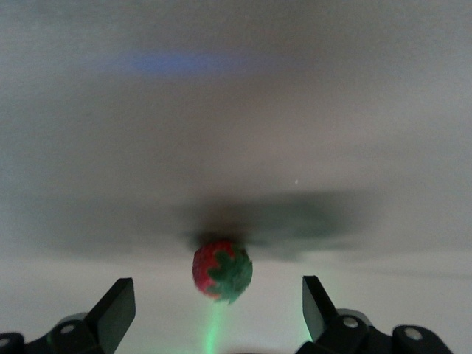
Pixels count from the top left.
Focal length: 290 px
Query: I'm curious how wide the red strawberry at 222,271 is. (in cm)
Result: 3.4 cm.
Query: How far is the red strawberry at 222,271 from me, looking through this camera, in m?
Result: 0.152 m.
